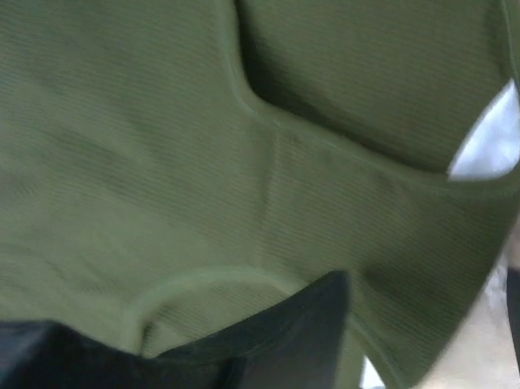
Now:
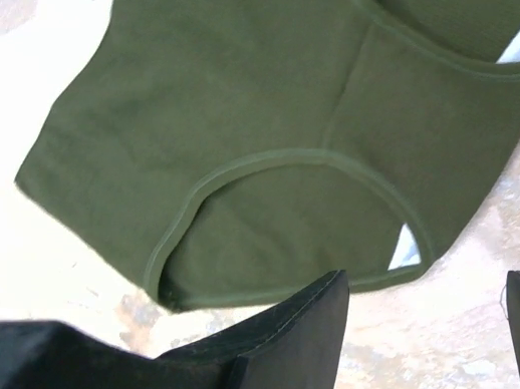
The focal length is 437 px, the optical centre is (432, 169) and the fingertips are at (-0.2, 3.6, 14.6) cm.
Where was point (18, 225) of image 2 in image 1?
out of view
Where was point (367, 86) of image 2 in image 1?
[293, 194]
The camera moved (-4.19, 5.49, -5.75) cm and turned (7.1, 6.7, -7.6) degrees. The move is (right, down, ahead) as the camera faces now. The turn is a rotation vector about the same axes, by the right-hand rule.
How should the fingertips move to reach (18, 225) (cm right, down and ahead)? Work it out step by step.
In image 1: out of view, so can't triangulate
Depth by eye ≈ 24.6 cm
Right of the camera ≈ -23.6 cm
Down from the camera ≈ 3.2 cm
From the fingertips = (right, down, depth) − fingertips = (-23.6, 3.2, 24.6) − (-0.2, 3.6, 14.6) = (-23.4, -0.4, 10.0) cm
Between the fingers? no
